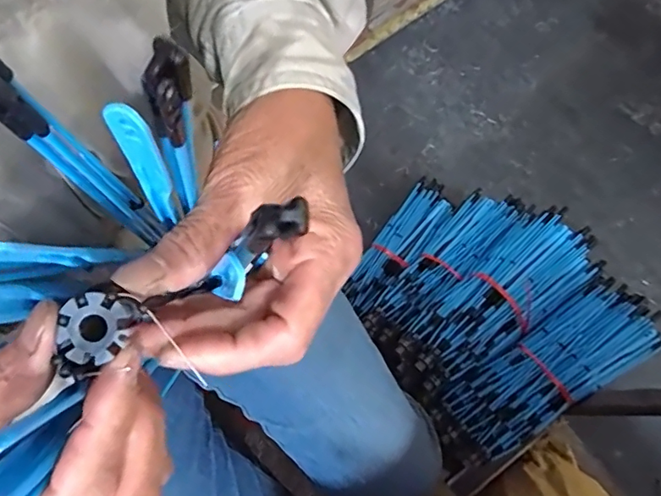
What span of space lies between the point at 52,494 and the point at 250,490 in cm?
32.3

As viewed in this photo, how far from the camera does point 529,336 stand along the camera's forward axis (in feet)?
2.343

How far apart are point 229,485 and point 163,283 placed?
316mm

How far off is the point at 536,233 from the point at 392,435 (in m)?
0.475

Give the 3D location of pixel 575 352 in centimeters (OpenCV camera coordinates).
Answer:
(32.3, 13.9, 68.8)

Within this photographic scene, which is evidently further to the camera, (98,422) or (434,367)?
(434,367)

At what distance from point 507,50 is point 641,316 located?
2.344 feet

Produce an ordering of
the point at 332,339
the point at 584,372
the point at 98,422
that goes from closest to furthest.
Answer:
1. the point at 98,422
2. the point at 332,339
3. the point at 584,372

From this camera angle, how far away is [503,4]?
1.185 meters

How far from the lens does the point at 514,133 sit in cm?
109.2

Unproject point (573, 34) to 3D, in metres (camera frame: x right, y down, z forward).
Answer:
(0.536, -0.473, 1.149)

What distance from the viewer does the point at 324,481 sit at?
41.8cm

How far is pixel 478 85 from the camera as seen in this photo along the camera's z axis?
1.139m

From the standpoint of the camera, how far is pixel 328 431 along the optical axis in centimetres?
40.2

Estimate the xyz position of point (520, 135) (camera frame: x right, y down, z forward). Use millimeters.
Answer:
(401, -239, 1092)

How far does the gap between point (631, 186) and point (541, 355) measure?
0.559 m

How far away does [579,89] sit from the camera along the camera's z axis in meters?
1.109

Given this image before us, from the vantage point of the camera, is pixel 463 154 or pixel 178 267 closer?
pixel 178 267

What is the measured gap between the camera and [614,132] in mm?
1099

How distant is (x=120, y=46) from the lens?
0.179m

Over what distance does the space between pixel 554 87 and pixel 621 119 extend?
157 millimetres

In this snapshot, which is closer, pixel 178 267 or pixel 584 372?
pixel 178 267

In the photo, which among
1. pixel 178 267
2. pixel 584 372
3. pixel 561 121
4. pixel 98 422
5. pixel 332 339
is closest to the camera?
pixel 98 422
